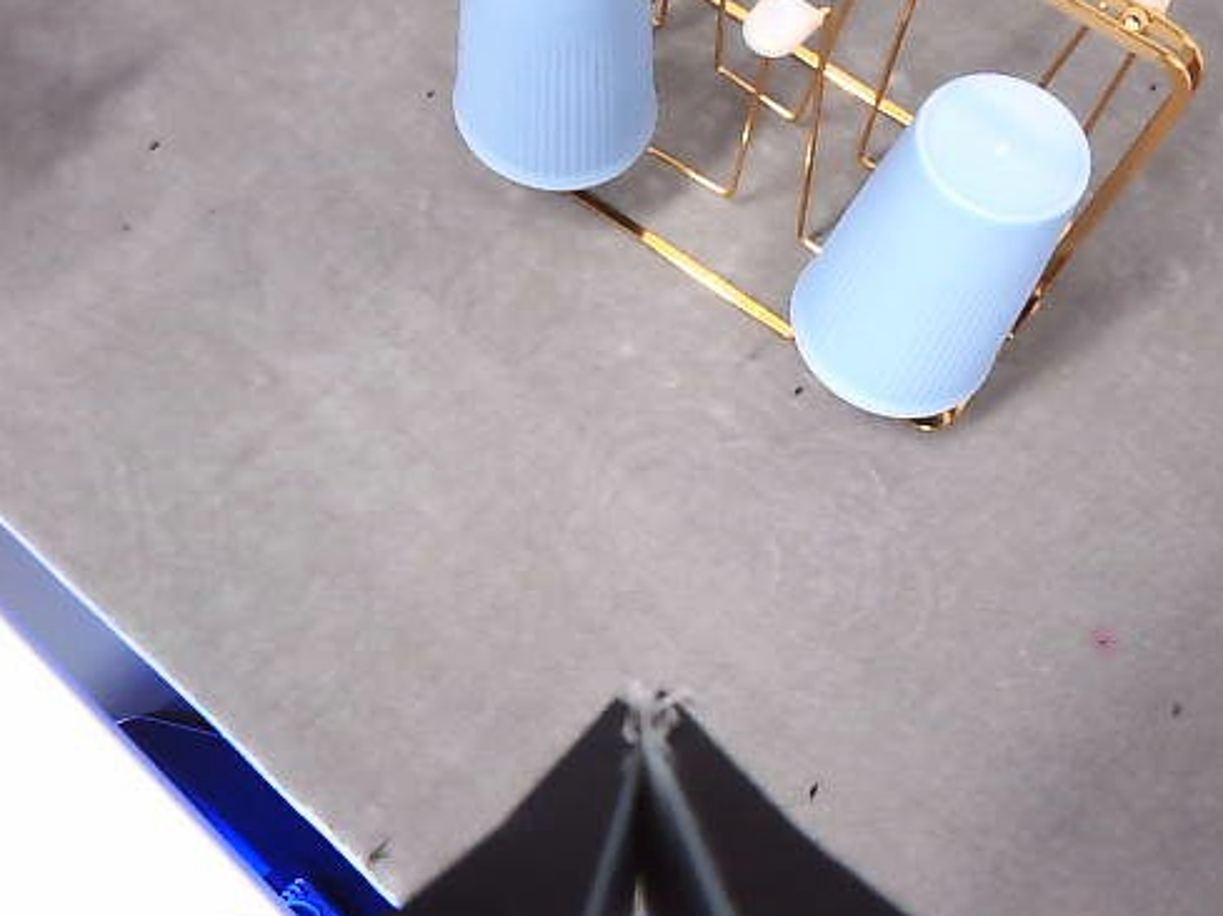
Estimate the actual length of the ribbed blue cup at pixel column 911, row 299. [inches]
5.0

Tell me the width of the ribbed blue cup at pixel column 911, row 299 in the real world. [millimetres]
64

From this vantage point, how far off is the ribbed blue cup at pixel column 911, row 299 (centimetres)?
37.4

